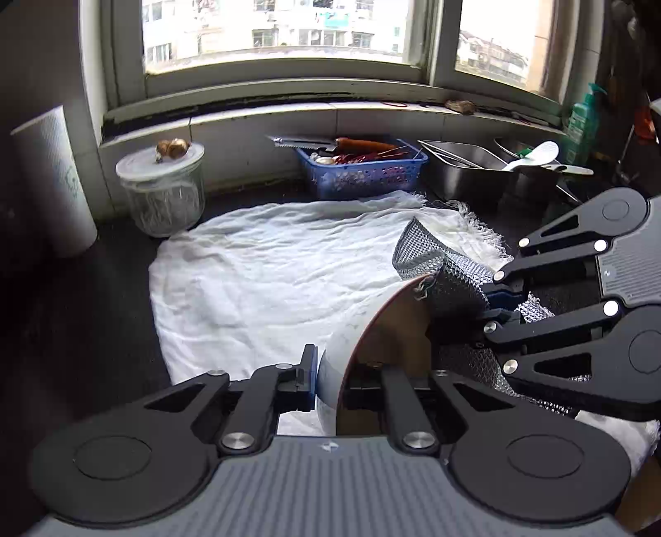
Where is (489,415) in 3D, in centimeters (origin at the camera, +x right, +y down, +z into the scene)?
(4.0, 3.5, 6.4)

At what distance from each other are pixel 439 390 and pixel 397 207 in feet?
1.022

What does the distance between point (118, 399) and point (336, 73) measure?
52.1cm

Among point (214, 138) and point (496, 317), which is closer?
point (496, 317)

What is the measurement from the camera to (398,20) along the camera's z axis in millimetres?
423

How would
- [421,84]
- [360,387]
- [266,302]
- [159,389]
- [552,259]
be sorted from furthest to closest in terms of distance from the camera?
[421,84], [266,302], [159,389], [552,259], [360,387]

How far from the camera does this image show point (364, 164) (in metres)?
0.340

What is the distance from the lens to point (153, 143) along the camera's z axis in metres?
0.320

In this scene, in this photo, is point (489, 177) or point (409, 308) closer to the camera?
point (409, 308)

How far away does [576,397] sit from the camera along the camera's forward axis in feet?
0.261

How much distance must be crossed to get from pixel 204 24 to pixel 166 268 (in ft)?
1.242

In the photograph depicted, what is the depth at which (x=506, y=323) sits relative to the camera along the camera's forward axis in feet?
0.427

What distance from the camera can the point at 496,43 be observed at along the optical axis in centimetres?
48.7

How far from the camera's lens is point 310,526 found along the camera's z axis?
0.037m

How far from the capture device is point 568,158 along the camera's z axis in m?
0.592

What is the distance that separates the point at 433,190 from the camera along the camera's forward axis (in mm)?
415

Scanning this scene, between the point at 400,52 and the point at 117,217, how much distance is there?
56.1 cm

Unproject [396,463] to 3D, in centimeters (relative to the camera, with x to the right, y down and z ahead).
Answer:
(1.4, 3.7, 5.1)

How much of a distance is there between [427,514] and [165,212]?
33.3 cm

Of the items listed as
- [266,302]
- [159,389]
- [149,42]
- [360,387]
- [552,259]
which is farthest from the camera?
[149,42]

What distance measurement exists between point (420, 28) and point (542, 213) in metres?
0.403

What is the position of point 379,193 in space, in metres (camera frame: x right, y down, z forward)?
(0.067, -0.106, 0.388)

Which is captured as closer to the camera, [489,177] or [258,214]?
[258,214]
